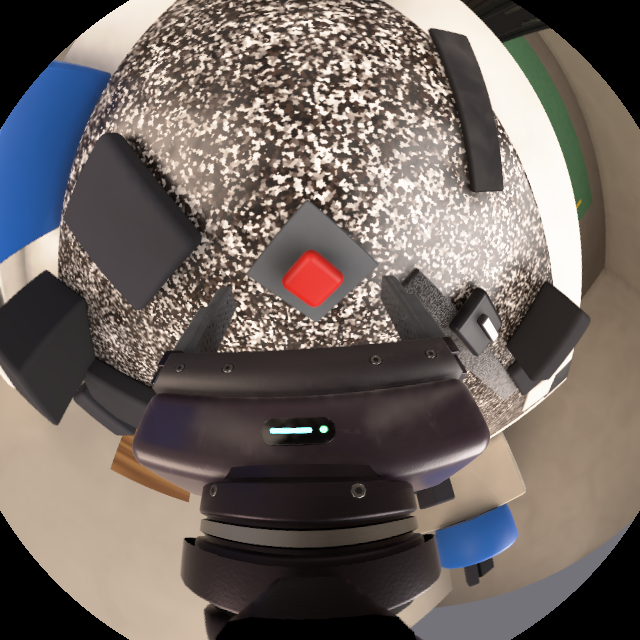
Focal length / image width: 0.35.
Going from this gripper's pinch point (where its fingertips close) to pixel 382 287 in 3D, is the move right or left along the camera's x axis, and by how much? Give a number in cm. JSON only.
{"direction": "right", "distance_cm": 5.5}

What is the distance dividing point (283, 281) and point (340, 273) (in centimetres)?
5.1

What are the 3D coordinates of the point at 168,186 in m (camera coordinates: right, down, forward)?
(-0.153, -0.135, 0.162)

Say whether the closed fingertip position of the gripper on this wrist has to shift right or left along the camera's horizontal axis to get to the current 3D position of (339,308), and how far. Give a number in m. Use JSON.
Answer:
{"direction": "right", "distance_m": 0.033}

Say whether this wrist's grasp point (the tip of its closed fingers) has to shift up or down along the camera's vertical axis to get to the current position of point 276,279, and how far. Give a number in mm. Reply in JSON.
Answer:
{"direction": "up", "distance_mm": 21}

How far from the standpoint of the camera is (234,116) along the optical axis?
0.431ft

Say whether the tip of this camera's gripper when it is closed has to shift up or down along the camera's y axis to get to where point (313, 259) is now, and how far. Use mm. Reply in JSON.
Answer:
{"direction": "up", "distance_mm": 30}

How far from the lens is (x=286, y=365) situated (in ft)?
0.237

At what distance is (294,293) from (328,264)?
41 millimetres

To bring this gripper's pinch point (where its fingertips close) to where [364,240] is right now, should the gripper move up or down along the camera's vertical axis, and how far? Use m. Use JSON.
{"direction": "up", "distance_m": 0.059}

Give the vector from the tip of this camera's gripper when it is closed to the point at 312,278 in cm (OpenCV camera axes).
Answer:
(0.3, -1.5, 3.1)

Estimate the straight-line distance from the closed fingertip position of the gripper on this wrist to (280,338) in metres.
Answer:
0.136

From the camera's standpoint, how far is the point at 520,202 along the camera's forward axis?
17.5 cm

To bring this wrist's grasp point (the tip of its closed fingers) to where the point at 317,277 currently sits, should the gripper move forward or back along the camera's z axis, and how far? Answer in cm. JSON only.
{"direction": "forward", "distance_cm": 3.0}

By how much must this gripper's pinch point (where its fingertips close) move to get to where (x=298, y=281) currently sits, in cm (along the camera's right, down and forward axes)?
(-0.9, -1.3, 3.2)

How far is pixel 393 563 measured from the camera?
20mm

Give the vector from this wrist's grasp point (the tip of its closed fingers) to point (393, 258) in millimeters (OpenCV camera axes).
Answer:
(89, -45, 63)

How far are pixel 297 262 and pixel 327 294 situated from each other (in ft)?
0.132

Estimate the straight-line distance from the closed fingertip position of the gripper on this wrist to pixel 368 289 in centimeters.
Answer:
10.8

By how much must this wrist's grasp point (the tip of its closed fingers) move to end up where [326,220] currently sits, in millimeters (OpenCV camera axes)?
(16, -71, 32)
